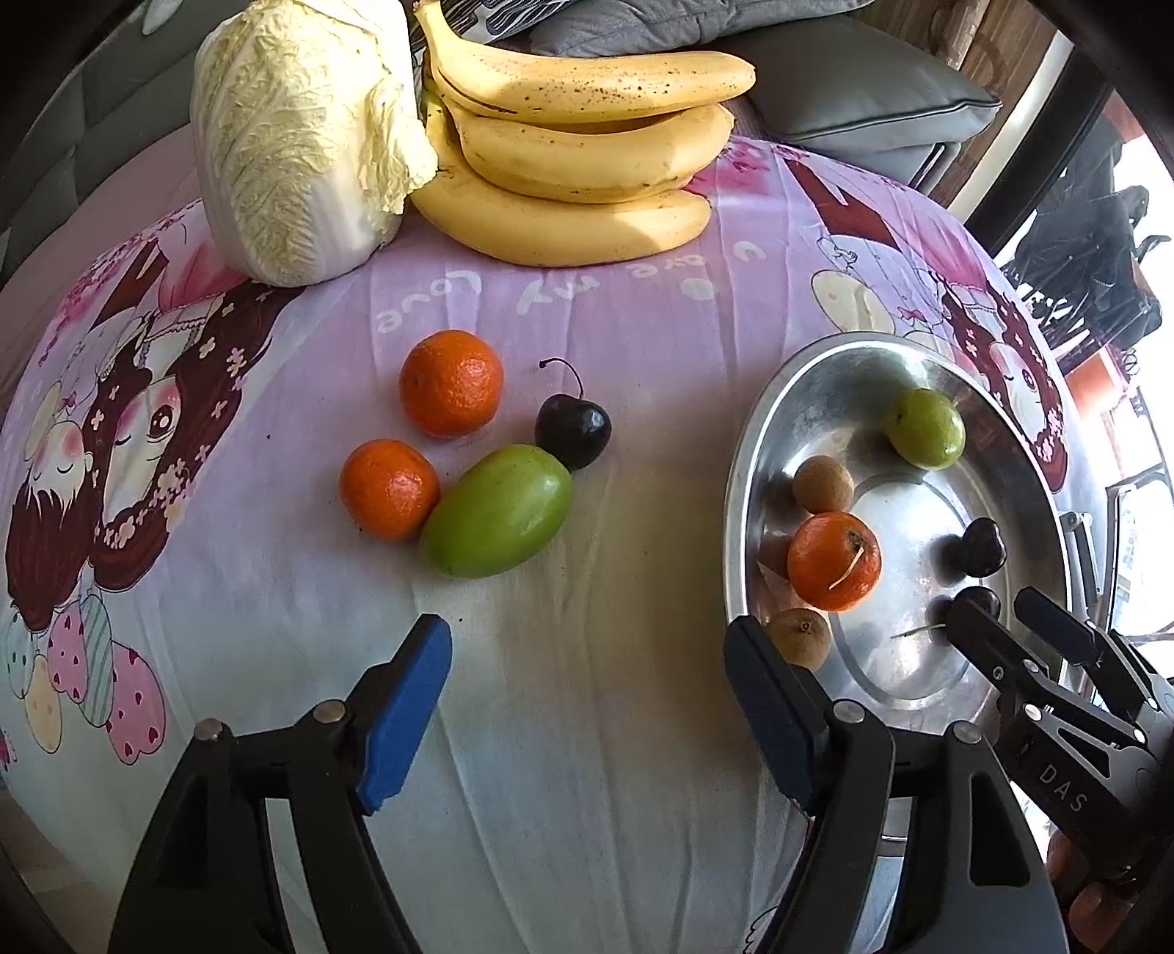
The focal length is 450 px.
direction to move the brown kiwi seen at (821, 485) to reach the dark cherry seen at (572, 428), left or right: left
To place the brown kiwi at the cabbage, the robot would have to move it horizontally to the left in the image.
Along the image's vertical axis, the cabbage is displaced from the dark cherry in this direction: up.
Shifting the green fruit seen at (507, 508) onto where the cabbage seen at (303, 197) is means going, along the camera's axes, 92 mm left, 128 mm up and 12 mm back.
